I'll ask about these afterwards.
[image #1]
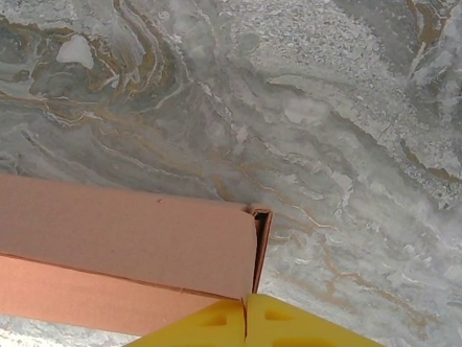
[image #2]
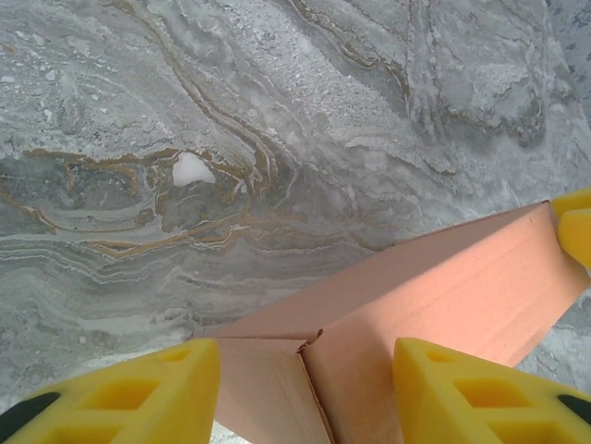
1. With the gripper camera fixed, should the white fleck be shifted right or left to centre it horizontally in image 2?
right
